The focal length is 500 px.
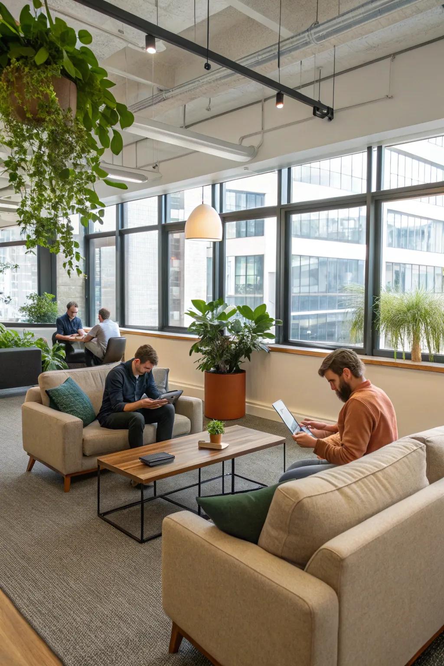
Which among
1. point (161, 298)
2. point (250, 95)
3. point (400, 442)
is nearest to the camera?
point (400, 442)

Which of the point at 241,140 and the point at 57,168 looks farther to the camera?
the point at 241,140

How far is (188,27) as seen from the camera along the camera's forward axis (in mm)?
4449

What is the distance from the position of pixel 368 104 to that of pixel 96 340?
4611mm

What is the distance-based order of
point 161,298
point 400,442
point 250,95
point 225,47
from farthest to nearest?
point 161,298
point 250,95
point 225,47
point 400,442

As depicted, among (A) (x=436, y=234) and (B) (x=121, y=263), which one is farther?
(B) (x=121, y=263)

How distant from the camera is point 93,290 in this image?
962 cm

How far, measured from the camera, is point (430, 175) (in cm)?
469

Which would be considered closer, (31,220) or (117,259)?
(31,220)

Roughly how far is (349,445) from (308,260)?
365cm

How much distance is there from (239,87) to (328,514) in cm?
495

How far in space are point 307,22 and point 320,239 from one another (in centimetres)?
228

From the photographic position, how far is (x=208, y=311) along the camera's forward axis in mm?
5934

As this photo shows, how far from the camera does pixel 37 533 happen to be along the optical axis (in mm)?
3061

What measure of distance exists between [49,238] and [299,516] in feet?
3.99

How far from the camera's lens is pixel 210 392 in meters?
5.82

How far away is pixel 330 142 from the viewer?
195 inches

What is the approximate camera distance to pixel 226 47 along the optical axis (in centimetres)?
453

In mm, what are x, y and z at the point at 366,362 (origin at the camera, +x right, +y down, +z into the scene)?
(1419, 288, 4965)

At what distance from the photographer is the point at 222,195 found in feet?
22.3

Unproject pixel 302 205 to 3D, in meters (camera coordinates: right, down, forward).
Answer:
(0.92, -1.45, 5.73)

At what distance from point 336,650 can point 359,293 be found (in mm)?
4231

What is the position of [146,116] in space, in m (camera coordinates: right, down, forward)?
(-0.81, -2.32, 5.41)
